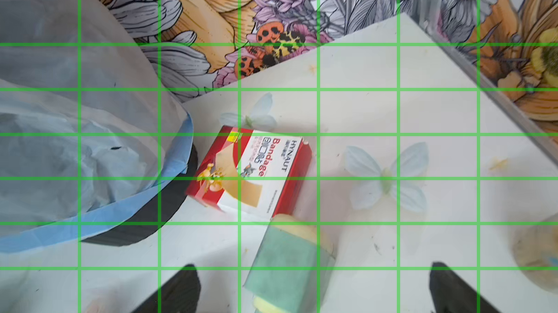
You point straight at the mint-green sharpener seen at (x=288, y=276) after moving 2.0 centimeters left and 8.2 centimeters down.
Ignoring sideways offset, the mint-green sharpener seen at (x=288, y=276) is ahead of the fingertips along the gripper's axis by 5.6 centimeters.
